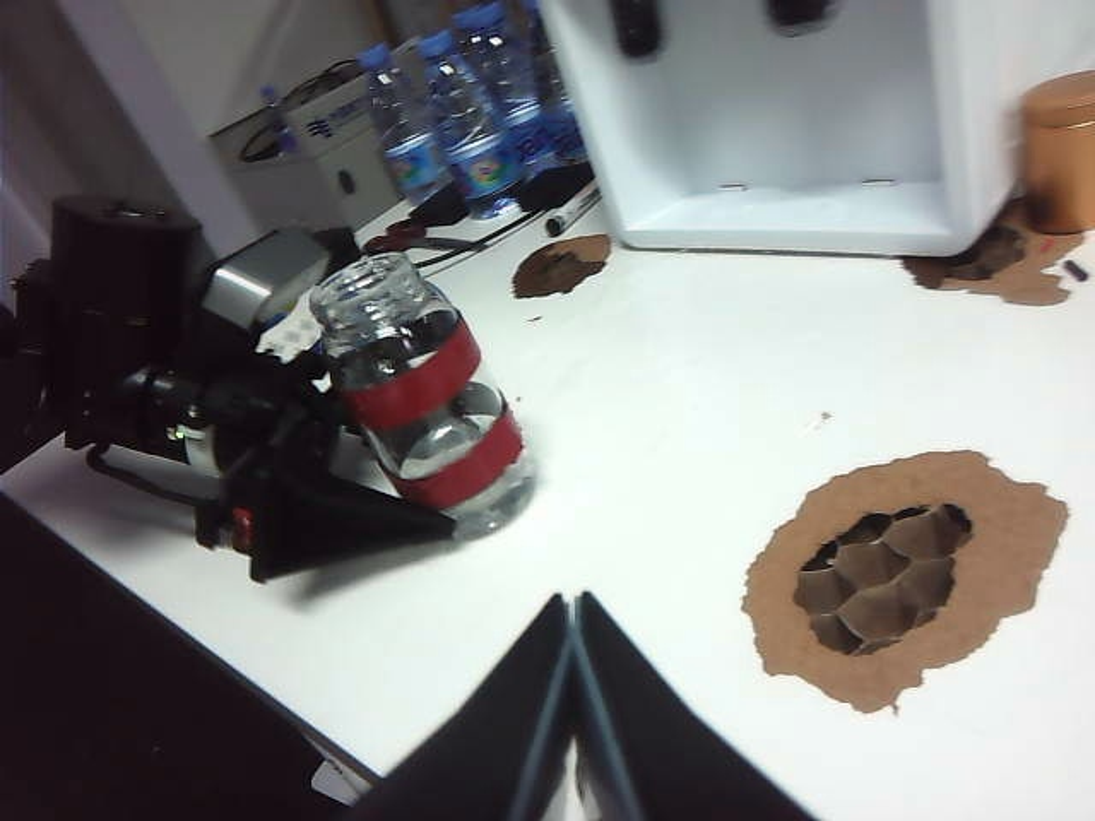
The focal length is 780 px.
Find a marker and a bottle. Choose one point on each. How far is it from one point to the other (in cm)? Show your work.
Marker: at (584, 200), depth ≈ 67.3 cm
Bottle: at (404, 363), depth ≈ 31.4 cm
Difference across the image ≈ 18.2 cm
Depth difference = 67.3 − 31.4 = 35.9 cm
Total distance = √(difference across the image² + depth difference²) = √(18.2² + 35.9²) = 40.2 cm
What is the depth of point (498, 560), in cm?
35.3
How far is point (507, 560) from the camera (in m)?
0.35
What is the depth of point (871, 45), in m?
0.41
